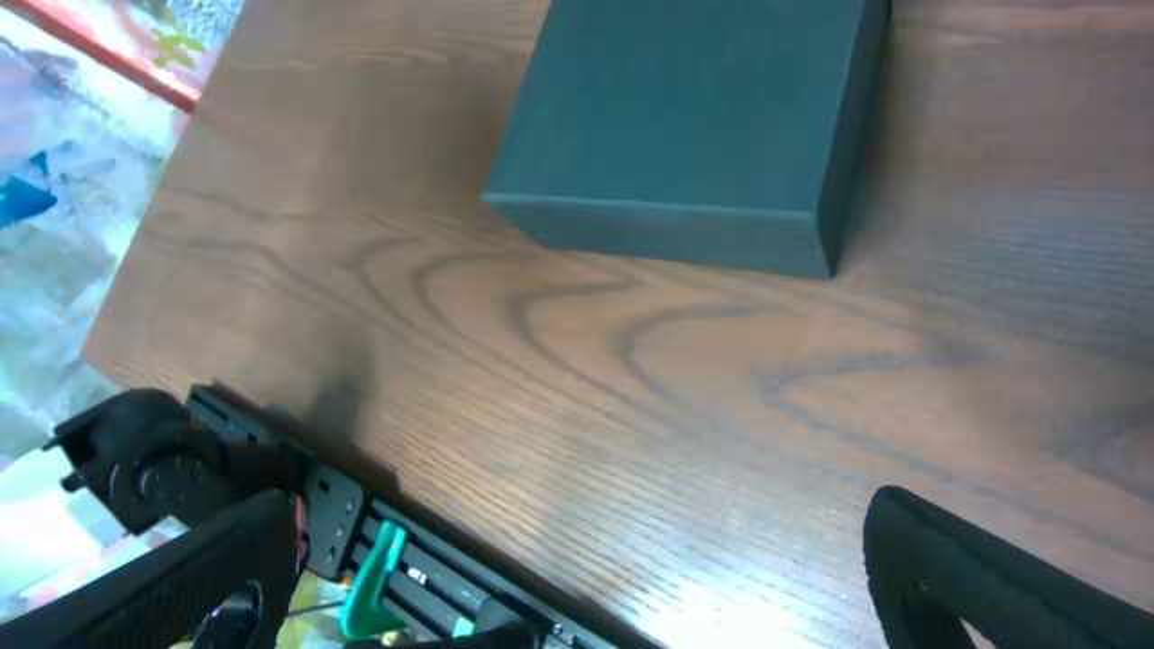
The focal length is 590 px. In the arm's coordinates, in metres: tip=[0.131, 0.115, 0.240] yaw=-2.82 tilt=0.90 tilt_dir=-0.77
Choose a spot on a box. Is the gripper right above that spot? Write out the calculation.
Box: at (678, 154)
Going straight down, the gripper lands at: (815, 531)
Error right in the picture ≈ -0.032 m
Error up in the picture ≈ 0.188 m
Picture right, in the arm's axes = (cos(yaw), sin(yaw)) = (cos(-2.82), sin(-2.82)) = (-0.949, -0.316)
Picture up, in the arm's axes = (-sin(yaw), cos(yaw)) = (0.316, -0.949)
Move = error right * picture right + error up * picture up = -0.032 * (-0.949, -0.316) + 0.188 * (0.316, -0.949) = (0.090, -0.168) m
Target = tip + move = (0.131, 0.115) + (0.090, -0.168) = (0.221, -0.053) m
Distance to move = sqrt(0.090^2 + (-0.168)^2) = 0.191 m
Lined up (within 0.02 m)? 0.191 >= 0.02, so no
